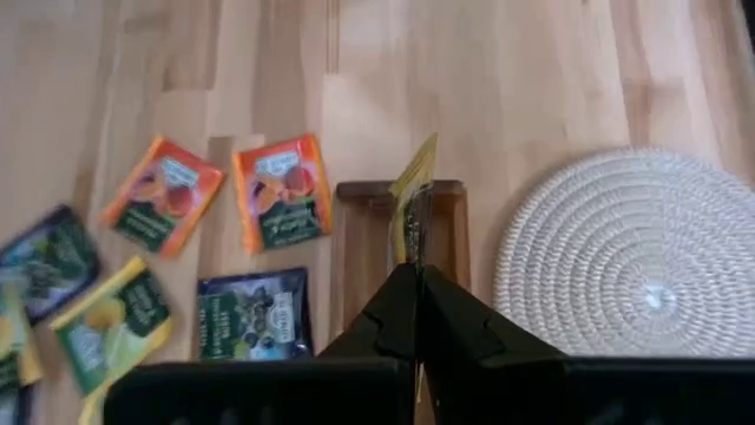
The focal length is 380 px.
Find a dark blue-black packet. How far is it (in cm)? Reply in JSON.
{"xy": [253, 306], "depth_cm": 25.8}
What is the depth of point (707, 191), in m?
0.253
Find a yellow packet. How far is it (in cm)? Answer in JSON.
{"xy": [113, 328], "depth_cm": 25.6}
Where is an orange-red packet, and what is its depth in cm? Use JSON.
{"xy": [171, 184], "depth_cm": 27.9}
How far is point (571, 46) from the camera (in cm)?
29.0
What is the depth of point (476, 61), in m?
0.292
